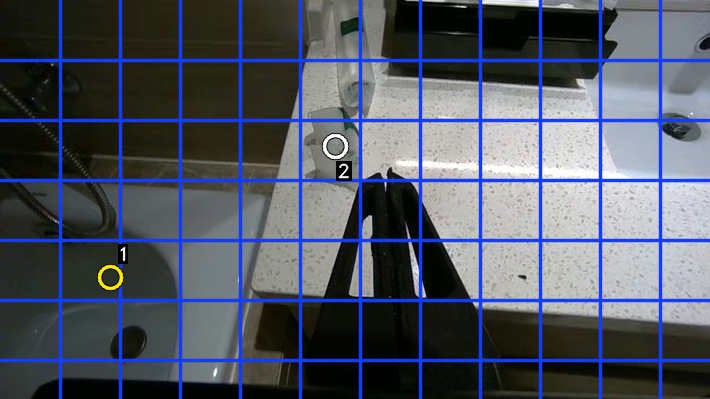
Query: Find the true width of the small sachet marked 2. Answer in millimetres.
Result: 45mm wide.
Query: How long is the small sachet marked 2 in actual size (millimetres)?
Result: close to 67mm
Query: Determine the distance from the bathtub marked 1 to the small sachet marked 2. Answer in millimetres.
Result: I get 736mm.
